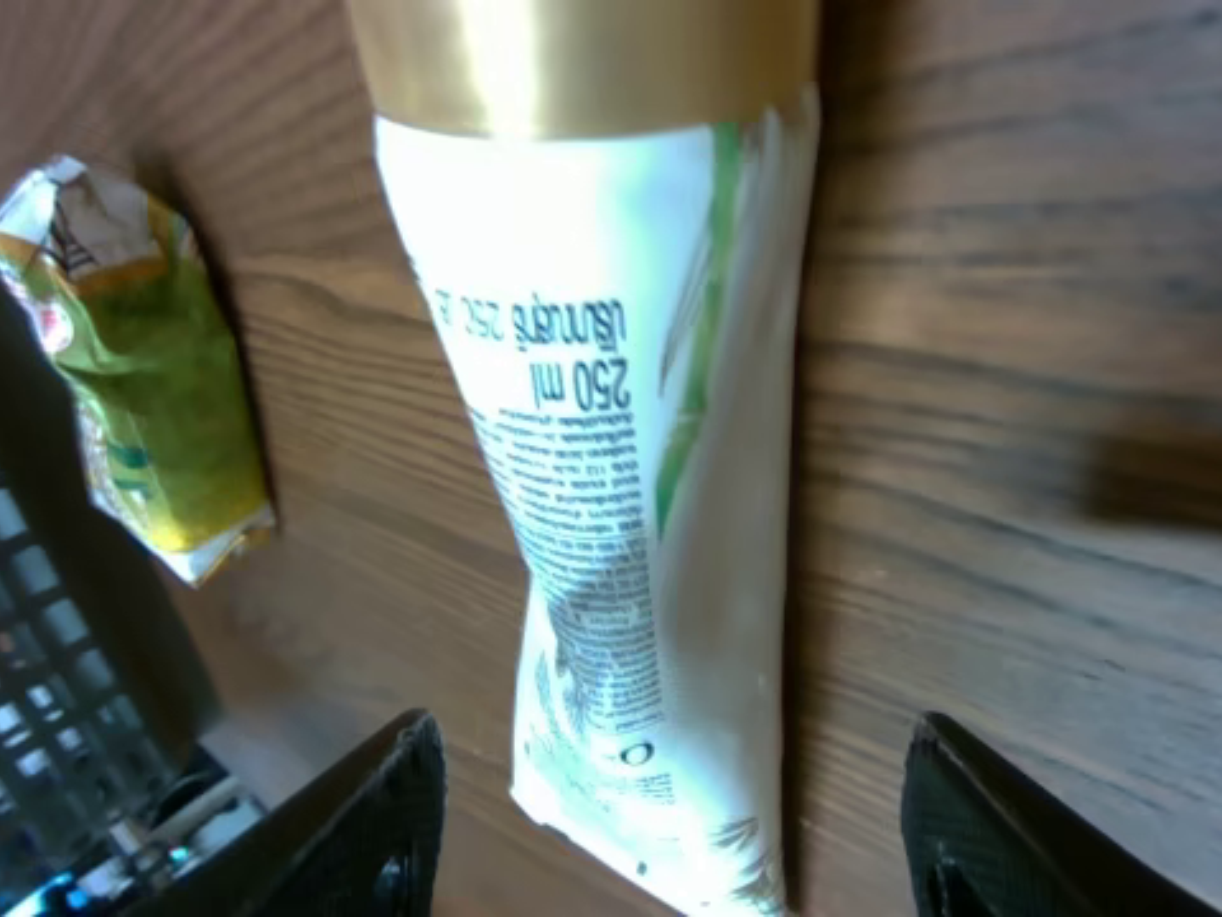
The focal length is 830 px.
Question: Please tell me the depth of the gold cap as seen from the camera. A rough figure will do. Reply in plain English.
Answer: The distance between the lens and the gold cap is 7 centimeters.

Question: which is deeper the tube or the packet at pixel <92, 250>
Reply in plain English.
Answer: In terms of distance to the camera, between the tube and the packet at pixel <92, 250> the larger belongs to the packet.

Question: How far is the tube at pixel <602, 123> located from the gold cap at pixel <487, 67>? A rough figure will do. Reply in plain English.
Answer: distance from the tube at pixel <602, 123> to the gold cap at pixel <487, 67> is roughly 1 centimeter

